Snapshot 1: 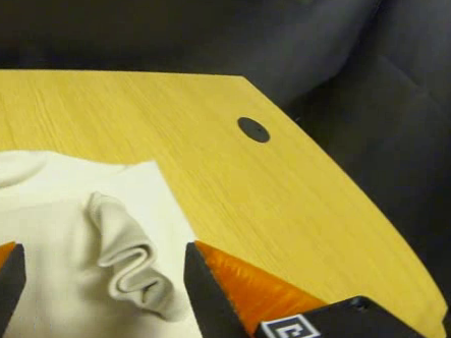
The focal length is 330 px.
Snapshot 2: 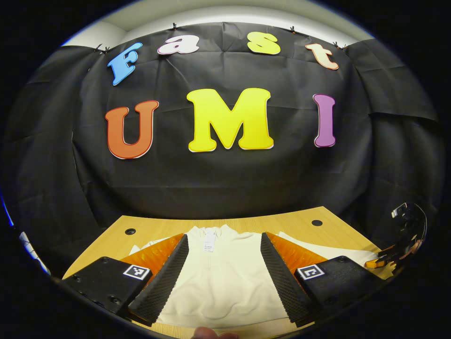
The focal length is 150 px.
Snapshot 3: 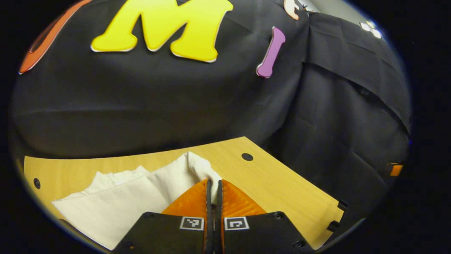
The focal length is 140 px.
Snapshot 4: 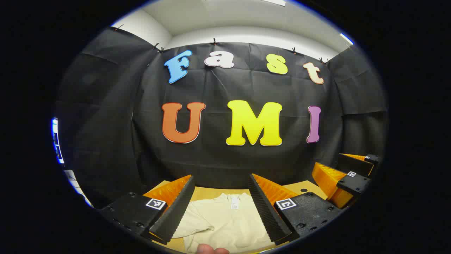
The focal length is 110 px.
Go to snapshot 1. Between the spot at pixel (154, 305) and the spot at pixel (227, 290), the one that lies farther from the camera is the spot at pixel (154, 305).
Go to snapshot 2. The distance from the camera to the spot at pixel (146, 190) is 617mm.
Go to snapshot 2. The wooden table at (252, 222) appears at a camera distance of 606mm.
